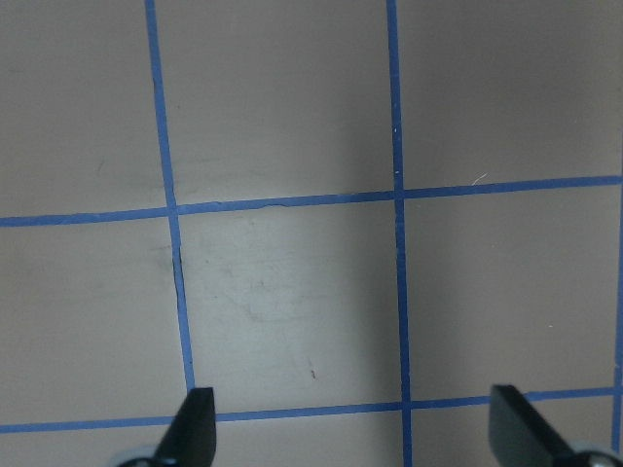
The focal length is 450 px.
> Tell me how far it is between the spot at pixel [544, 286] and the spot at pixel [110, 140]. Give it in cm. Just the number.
48.9
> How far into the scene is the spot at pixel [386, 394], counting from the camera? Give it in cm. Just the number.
50.9
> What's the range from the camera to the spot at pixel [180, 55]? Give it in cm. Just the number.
45.5
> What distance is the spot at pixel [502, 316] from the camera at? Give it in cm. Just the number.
49.6
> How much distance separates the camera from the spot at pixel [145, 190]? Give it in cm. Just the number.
47.5
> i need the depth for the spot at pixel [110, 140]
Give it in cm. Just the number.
46.7
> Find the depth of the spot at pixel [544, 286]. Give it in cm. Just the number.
49.1
